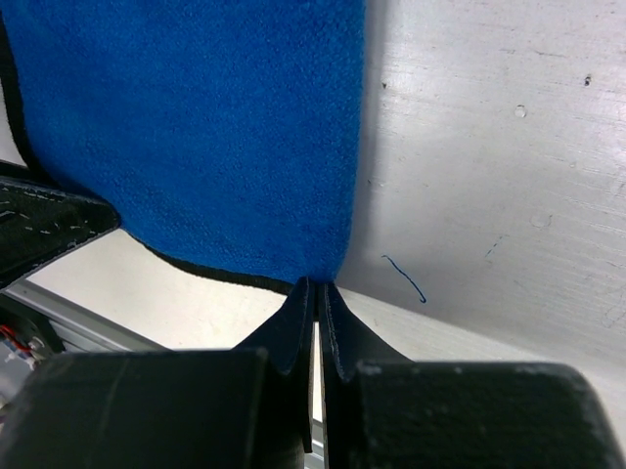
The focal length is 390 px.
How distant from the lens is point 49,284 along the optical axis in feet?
0.975

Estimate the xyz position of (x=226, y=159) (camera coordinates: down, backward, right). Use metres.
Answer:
(-0.027, -0.138, -0.032)

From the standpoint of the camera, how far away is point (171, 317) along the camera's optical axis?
9.39 inches

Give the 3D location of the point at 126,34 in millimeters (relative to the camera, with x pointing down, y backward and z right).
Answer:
(-66, -126, -62)

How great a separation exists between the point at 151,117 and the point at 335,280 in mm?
94

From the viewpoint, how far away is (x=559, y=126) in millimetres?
92

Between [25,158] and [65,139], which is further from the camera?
[25,158]

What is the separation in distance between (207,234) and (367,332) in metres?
0.099

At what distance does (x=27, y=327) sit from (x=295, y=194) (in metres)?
0.347

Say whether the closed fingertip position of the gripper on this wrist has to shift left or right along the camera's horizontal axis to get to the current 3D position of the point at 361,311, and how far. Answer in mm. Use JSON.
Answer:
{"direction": "right", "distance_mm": 20}

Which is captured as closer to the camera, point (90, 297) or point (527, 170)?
point (527, 170)

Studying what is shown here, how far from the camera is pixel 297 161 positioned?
0.412 ft

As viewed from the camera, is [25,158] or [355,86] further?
[25,158]

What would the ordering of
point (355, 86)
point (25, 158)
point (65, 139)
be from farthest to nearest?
point (25, 158) > point (65, 139) > point (355, 86)

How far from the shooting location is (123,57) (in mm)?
131

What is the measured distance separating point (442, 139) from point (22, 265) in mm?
165

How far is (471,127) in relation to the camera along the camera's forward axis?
101 millimetres

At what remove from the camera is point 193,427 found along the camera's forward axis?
0.097ft

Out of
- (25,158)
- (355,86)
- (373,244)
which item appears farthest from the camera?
(25,158)

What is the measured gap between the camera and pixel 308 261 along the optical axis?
14.8 centimetres

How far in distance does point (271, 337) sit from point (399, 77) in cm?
7.4

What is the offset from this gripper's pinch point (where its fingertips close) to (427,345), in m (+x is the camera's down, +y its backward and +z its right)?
(0.027, -0.007, 0.047)

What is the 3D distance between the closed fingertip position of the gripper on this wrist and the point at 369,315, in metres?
0.030

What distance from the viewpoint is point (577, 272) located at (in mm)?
111

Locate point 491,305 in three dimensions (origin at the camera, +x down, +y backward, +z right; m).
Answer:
(0.024, -0.130, 0.060)

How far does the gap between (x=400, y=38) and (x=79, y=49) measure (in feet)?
0.382

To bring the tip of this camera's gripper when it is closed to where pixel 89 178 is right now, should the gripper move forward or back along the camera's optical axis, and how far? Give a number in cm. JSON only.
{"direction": "forward", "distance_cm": 3.1}
